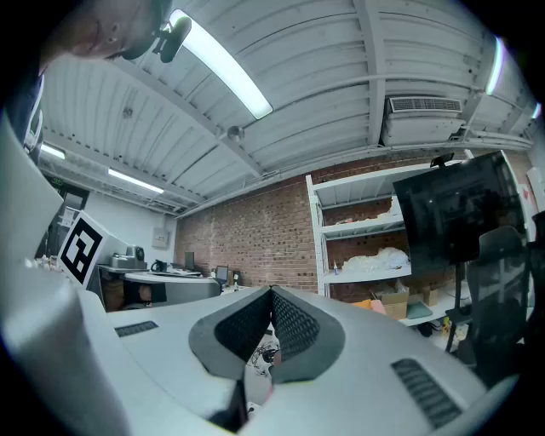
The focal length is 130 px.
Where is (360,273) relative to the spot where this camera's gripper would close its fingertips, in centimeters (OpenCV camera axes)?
(68.6, 35.3, 72.9)

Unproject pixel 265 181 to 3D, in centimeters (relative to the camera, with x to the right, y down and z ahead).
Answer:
(-11.8, -65.7, 209.5)

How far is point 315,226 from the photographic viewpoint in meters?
1.093

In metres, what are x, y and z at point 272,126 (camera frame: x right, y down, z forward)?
(0.009, -1.291, 1.523)

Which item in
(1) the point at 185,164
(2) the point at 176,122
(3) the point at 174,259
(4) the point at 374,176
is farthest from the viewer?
(3) the point at 174,259

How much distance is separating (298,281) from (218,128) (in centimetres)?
237.0

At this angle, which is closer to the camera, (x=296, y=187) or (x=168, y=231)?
(x=296, y=187)

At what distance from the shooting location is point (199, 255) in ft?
9.198

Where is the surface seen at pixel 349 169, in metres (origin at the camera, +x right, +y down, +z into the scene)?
(1.149, -0.762, 1.673)

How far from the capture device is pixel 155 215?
3301mm

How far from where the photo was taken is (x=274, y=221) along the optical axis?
2.057 meters

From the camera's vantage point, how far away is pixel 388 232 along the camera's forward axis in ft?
4.105

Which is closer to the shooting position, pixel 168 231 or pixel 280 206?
pixel 280 206

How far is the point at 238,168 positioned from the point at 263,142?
0.769 metres

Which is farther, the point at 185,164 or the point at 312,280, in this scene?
the point at 185,164

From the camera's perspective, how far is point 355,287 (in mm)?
1301

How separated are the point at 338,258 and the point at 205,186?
10.067 ft

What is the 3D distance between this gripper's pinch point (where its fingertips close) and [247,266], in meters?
2.171

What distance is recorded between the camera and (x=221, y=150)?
1.857 meters

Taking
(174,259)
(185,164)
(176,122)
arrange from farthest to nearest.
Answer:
(174,259), (185,164), (176,122)

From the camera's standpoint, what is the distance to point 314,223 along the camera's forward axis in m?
1.105

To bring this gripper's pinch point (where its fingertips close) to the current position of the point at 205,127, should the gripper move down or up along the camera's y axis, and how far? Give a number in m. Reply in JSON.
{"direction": "up", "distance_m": 1.210}

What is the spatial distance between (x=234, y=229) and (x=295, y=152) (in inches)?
70.07

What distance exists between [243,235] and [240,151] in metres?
1.432

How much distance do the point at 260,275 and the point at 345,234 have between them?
1.393 m

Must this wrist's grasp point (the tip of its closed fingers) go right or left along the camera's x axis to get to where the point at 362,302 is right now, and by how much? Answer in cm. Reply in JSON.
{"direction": "right", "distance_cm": 56.4}

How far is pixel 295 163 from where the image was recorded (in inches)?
85.39
